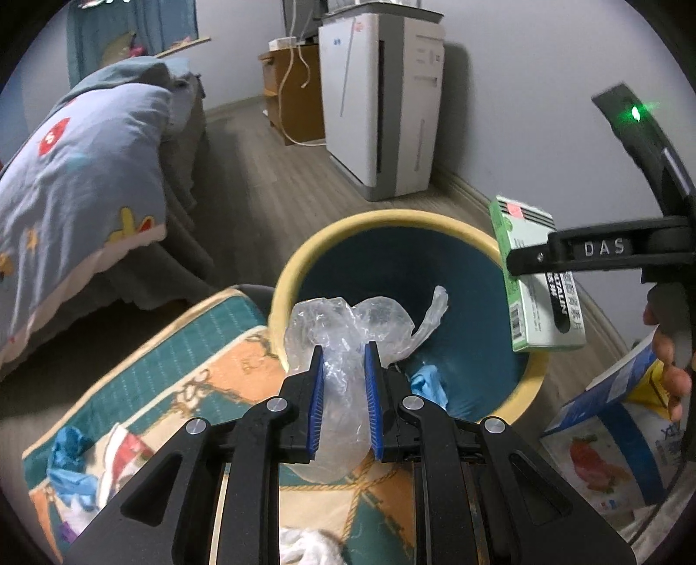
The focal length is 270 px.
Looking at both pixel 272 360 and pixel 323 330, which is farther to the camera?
pixel 272 360

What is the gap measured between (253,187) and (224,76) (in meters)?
2.146

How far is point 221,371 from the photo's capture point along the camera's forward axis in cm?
21.5

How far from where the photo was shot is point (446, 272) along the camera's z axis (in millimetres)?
336

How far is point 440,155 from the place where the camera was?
795mm

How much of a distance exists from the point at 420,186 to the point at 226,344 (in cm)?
78.8

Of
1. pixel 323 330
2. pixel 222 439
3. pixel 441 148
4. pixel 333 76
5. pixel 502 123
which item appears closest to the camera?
pixel 222 439

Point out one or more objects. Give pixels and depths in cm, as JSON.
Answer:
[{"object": "floor", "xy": [279, 183], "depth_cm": 89.9}, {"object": "bin", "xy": [513, 404], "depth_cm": 16.0}, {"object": "cushion", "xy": [183, 383], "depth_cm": 20.6}]

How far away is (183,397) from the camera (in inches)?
7.77

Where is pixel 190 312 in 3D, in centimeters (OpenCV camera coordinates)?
(-17.2, 2.7, 25.4)

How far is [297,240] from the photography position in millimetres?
687

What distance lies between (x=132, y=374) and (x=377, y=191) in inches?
29.79

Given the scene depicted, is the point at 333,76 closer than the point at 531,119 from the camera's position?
No

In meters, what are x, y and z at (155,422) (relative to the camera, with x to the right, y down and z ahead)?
(-0.181, 0.127, 0.179)

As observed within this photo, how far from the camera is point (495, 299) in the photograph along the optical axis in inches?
11.08

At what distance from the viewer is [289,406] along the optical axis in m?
0.075

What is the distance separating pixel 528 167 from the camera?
503mm

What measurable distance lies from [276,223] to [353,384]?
70.2 centimetres
